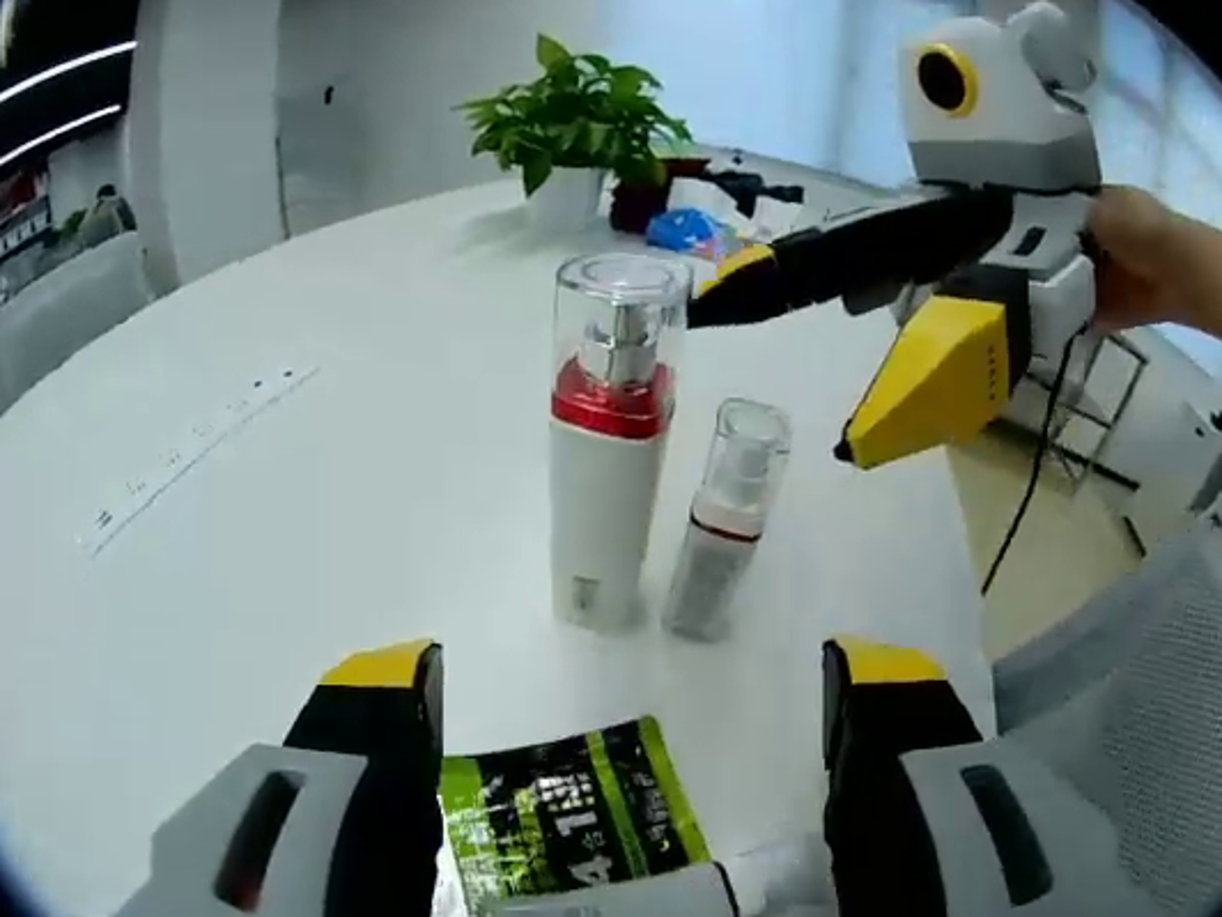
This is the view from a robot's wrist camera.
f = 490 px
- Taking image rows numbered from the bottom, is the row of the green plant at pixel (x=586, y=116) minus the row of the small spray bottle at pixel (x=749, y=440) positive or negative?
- positive
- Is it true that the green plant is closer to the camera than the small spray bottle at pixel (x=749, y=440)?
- no
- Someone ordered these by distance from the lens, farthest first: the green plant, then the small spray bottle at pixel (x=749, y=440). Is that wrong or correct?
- correct
